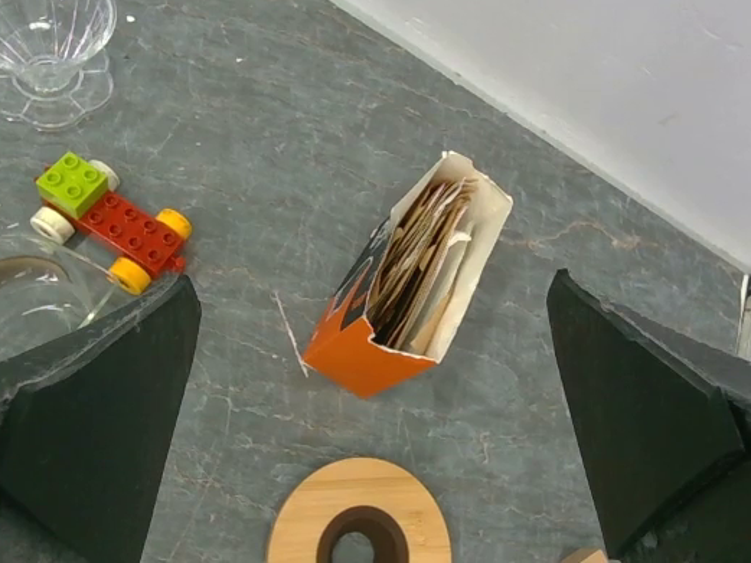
The remaining forward travel before the fingers are even with the orange cardboard filter box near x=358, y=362 is 10 cm.
Aligning the TCP with the orange cardboard filter box requires a shift to the left.
